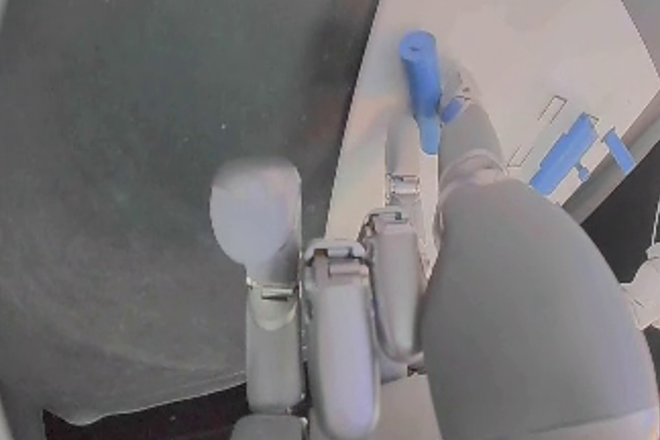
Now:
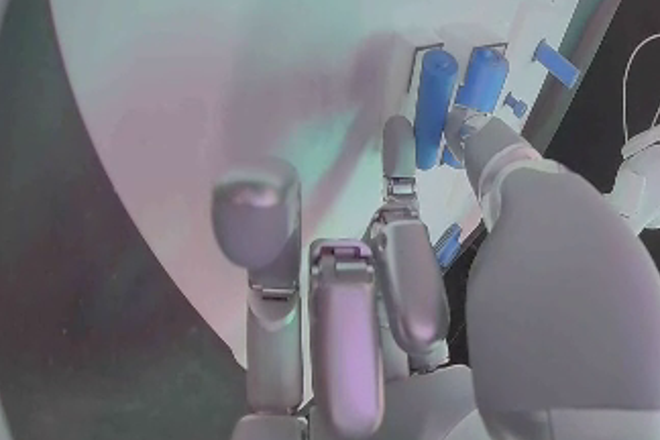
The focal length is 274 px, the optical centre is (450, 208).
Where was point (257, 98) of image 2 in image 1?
[471, 69]
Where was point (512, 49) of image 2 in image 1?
[599, 125]
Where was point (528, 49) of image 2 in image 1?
[603, 131]
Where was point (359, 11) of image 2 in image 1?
[536, 54]
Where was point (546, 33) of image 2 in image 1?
[617, 124]
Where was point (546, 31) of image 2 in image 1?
[617, 122]
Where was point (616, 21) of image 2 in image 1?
out of view
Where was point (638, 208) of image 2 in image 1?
[651, 302]
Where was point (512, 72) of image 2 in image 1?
[593, 144]
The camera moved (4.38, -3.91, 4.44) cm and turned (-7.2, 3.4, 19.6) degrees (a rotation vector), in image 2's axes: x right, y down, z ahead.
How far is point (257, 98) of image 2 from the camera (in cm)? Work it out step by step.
In image 1: (471, 69)
Lens distortion: too large to triangulate
Depth by eye ≈ 7.3 cm
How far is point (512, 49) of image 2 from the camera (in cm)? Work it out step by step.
In image 1: (599, 125)
Lens distortion: too large to triangulate
Depth by eye ≈ 19.7 cm
